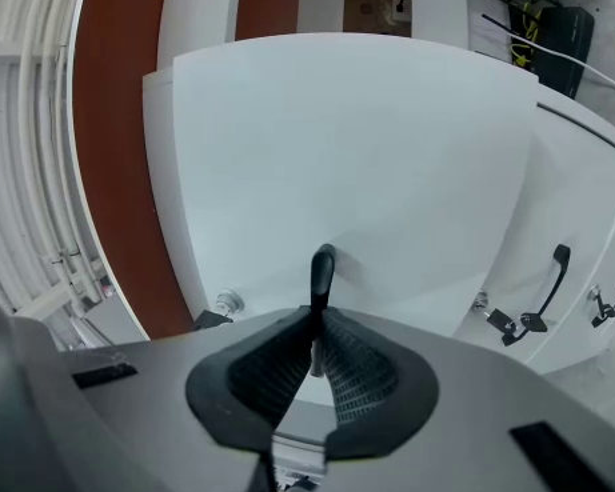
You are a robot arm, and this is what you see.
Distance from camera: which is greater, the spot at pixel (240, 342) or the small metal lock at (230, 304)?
the small metal lock at (230, 304)

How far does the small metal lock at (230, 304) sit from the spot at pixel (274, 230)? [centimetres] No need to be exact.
7 cm

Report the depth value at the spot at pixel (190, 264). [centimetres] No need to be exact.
19 cm

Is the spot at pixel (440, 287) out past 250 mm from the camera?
no

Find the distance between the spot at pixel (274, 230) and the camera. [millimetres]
114 mm

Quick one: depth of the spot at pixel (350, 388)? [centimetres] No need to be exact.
9 cm

